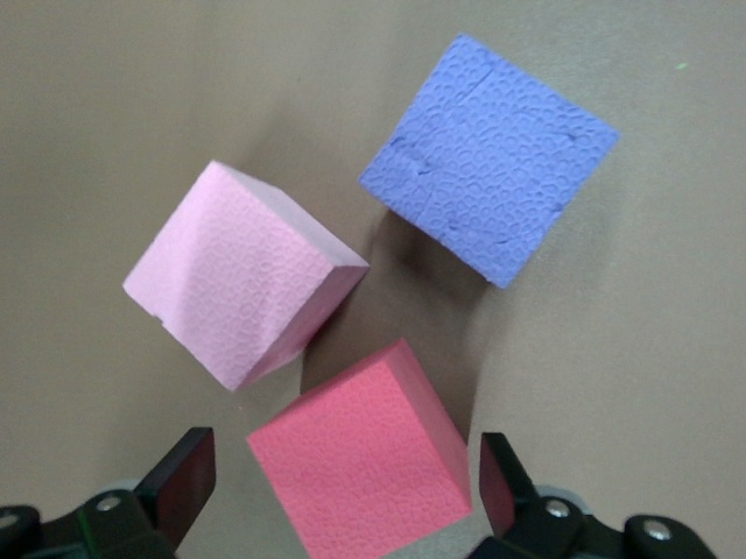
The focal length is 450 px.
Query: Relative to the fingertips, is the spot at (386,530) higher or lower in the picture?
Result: Lower
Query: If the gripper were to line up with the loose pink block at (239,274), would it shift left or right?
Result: Left
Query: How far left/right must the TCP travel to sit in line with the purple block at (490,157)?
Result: 1.8 in right
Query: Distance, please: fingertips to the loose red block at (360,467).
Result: 0.4 in
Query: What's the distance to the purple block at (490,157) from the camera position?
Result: 5.7 in
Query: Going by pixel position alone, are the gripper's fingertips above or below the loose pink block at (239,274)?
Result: Below
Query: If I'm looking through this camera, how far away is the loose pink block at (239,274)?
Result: 6.3 in
